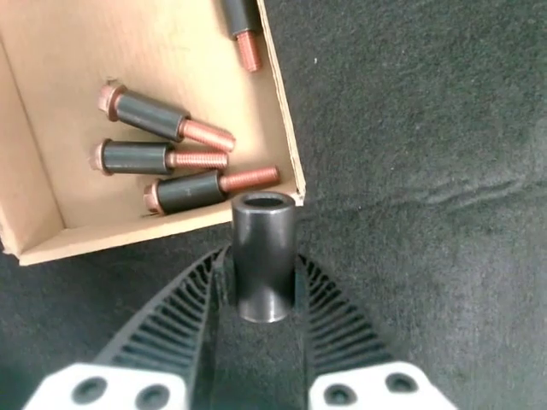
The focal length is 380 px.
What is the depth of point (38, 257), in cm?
20.1
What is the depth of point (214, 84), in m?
0.210
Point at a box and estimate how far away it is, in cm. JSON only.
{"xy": [169, 49], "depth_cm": 21.0}
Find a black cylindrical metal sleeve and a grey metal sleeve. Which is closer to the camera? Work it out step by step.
Black cylindrical metal sleeve: pixel (262, 215), depth ≈ 11.3 cm
Grey metal sleeve: pixel (138, 110), depth ≈ 20.2 cm
Comparison: 11.3 < 20.2
Answer: black cylindrical metal sleeve
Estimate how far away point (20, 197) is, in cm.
21.3
